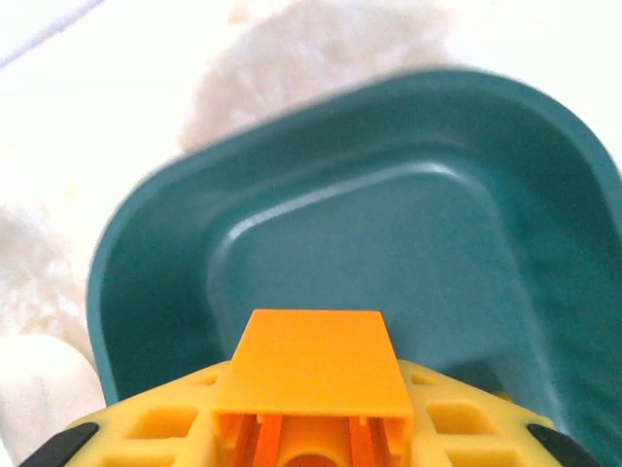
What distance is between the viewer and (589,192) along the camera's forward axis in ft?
0.330

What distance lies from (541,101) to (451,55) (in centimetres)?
8.0

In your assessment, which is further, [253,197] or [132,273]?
[253,197]

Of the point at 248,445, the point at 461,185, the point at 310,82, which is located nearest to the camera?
the point at 248,445

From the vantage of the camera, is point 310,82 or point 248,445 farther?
point 310,82

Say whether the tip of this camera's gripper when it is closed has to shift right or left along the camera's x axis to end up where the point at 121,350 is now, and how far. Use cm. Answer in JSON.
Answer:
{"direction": "left", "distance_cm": 6.7}

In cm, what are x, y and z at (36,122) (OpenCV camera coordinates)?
(-15.6, -6.5, 21.4)

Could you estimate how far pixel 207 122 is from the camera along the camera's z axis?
192 millimetres

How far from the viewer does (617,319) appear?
0.106m

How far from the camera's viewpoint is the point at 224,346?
0.182m

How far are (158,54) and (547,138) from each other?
185mm

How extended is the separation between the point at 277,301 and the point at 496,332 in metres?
0.096

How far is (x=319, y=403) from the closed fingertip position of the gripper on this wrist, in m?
0.036

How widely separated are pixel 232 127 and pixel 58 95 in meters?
0.107

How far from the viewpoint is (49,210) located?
21.2 centimetres

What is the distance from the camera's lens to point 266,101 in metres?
0.186

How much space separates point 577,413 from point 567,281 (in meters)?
0.060

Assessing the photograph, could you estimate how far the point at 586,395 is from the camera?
13.7 centimetres

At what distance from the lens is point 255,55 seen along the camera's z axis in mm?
187

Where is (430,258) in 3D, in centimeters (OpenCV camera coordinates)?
(5.2, 0.9, 16.6)

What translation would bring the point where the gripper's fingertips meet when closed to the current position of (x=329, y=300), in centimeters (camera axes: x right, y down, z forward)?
(0.8, -0.7, 8.2)

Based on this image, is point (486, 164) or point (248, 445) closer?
point (248, 445)

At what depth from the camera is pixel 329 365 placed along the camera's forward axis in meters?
0.069

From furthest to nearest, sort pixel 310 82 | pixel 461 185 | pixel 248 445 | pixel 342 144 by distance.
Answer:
pixel 310 82 → pixel 461 185 → pixel 342 144 → pixel 248 445

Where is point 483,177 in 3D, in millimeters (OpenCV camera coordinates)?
(69, -24, 153)

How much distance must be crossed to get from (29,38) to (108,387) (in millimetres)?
201

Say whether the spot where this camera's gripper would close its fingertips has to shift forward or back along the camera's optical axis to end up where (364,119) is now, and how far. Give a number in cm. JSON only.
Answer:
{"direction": "forward", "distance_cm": 2.8}
